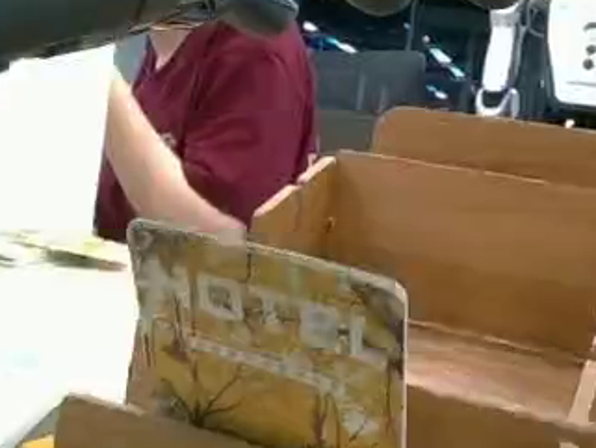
How far away from the viewer does the surface at 329,406 sit?
[A] 0.199 metres [B] 0.135 metres [C] 0.092 metres [D] 0.292 metres
B
How far away from the viewer does the surface at 574,277 sit?
[A] 0.728 metres [B] 0.127 metres [C] 0.227 metres [D] 0.407 metres
C
How far away from the viewer does the surface at 361,307 sit?
[A] 0.084 metres [B] 0.184 metres [C] 0.057 metres [D] 0.124 metres
D
